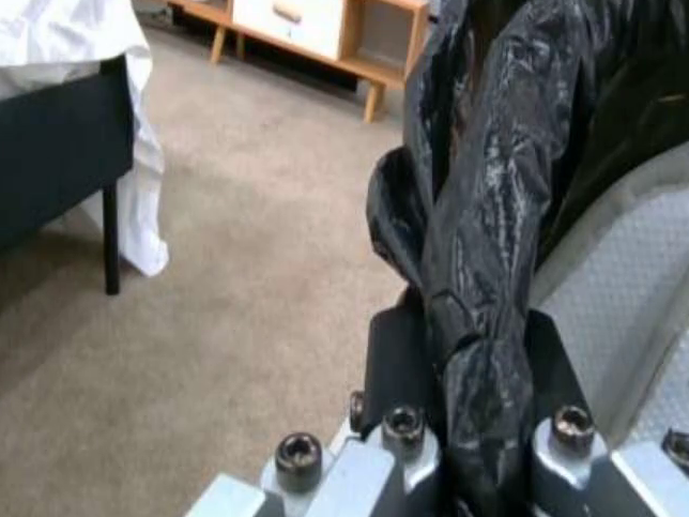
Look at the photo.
Operator: distance camera the point at [232, 191]
Give it in centimetres. Leave out the unit.
Robot: 152.8
Operator: How far is the point at [571, 268] located from the point at [409, 484]? Give it in centimetres. Leave out the unit.
Robot: 11.3
Operator: Of the point at [571, 268] and the point at [409, 484], which is a longer way from the camera?
Robot: point at [571, 268]
Operator: Looking at this photo, is the point at [640, 64] farther from the camera than the point at [525, 221]? Return a boolean.
Robot: true
Operator: which of the point at [474, 443] and the point at [290, 86] does the camera see from farther away
Robot: point at [290, 86]
Operator: The point at [525, 221] from the point at [640, 64], distance? Give it in centimetres. Leave out the unit.
Robot: 8.6
